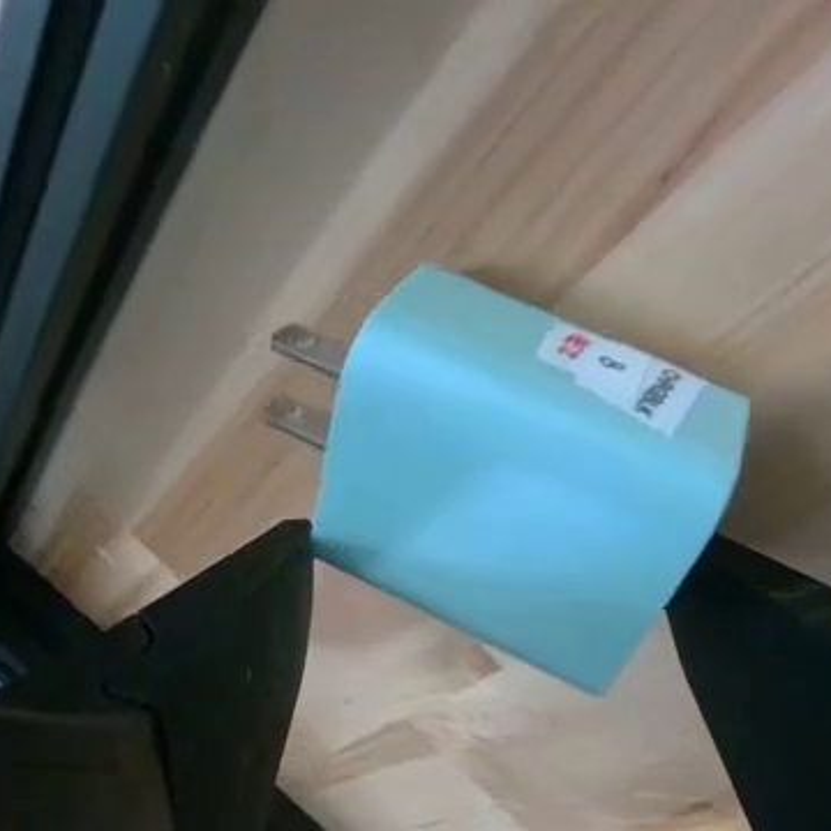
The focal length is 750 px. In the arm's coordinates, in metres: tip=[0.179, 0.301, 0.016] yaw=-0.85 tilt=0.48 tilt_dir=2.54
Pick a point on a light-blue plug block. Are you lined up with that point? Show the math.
Light-blue plug block: pixel (522, 472)
Going straight down, the gripper lands at: (493, 553)
Gap right in the picture ≈ 0.008 m
Gap up in the picture ≈ 0.023 m
Picture right, in the arm's axes = (cos(yaw), sin(yaw)) = (cos(-0.85), sin(-0.85)) = (0.660, -0.751)
Picture up, in the arm's axes = (-sin(yaw), cos(yaw)) = (0.751, 0.660)
Move = gap right × picture right + gap up × picture up = 0.008 × (0.660, -0.751) + 0.023 × (0.751, 0.660) = (0.023, 0.009) m
Goal = tip + move = (0.179, 0.301) + (0.023, 0.009) = (0.202, 0.310) m
Length of the move = √(0.023² + 0.009²) = 0.025 m
Lined up (within 0.02 m)? 0.025 ≥ 0.02, so no
